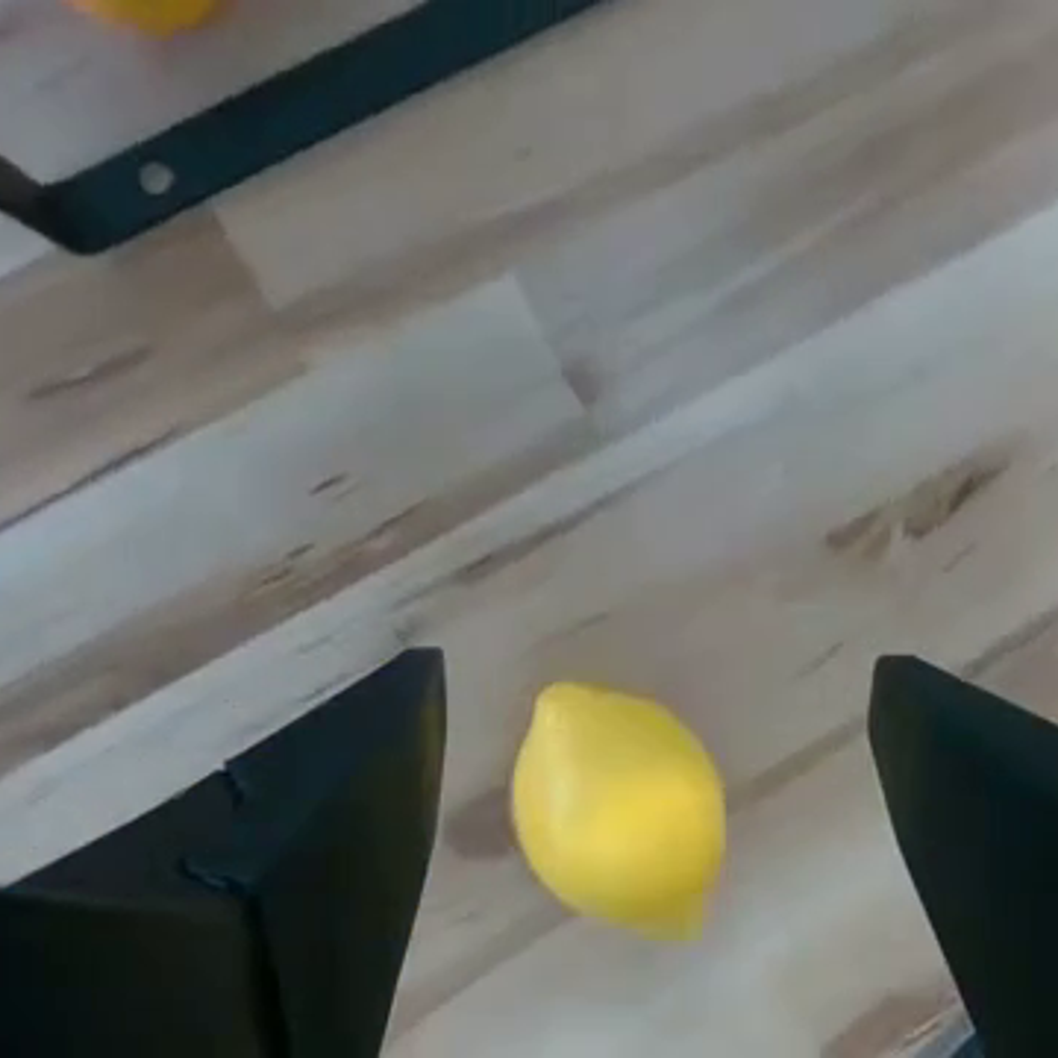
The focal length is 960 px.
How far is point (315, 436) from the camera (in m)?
0.203
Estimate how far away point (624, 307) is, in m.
0.211
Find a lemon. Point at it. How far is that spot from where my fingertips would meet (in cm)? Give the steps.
Where the fingertips would meet: pixel (656, 703), depth ≈ 11.0 cm
Lemon: pixel (615, 794), depth ≈ 18.8 cm
Ahead = object depth − fingertip depth = 18.8 − 11.0 = 7.8 cm
Right of the fingertips ≈ -0.1 cm
Down from the fingertips ≈ 3.2 cm
Distance = √(ahead² + right² + down²) = √(7.8² + (-0.1)² + 3.2²) = 8.4 cm
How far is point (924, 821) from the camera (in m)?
0.090
